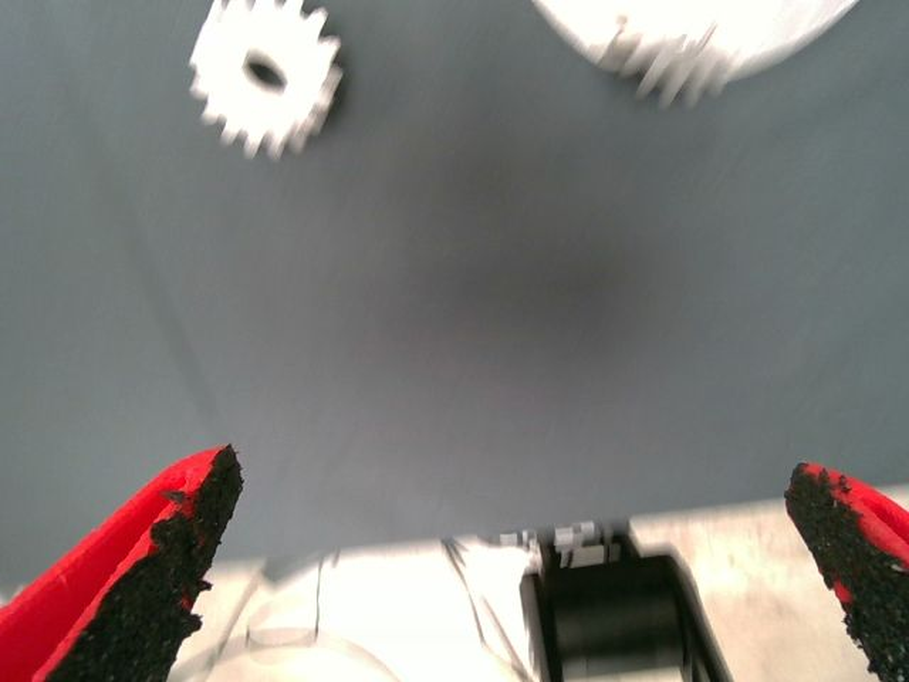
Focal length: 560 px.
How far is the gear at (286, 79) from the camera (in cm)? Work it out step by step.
Real size ≈ 4.9 cm
Endpoints: (195, 79), (338, 79)
Apparent size = 338 - 195 = 143 px
Distance = focal length × real size / apparent size = 560 × 4.9 / 143 = 19.2 cm
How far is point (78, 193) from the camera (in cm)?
20.7
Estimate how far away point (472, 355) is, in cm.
25.2
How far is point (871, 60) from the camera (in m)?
0.20
